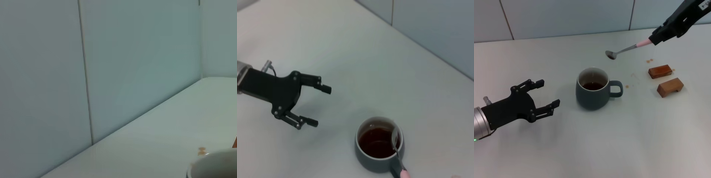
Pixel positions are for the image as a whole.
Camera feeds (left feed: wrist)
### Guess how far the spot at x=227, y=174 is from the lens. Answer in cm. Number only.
30.8

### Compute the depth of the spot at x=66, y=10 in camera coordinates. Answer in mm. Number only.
510

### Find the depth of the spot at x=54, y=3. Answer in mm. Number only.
493

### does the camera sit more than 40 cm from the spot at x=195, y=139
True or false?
true

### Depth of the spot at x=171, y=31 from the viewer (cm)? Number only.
74.6

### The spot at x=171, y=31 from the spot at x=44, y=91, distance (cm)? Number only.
33.0

